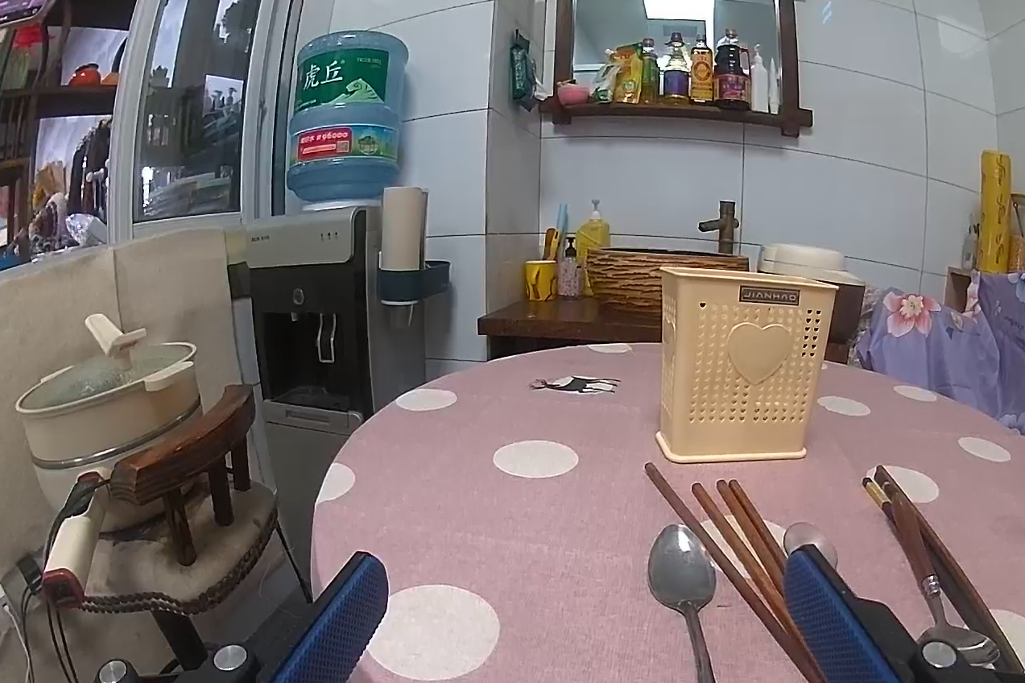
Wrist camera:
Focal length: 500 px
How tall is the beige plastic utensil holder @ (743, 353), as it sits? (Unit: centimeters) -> 14.8 centimeters
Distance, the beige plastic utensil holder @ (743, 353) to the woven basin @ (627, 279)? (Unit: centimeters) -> 67.7 centimeters
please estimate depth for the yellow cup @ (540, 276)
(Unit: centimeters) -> 126.8 centimeters
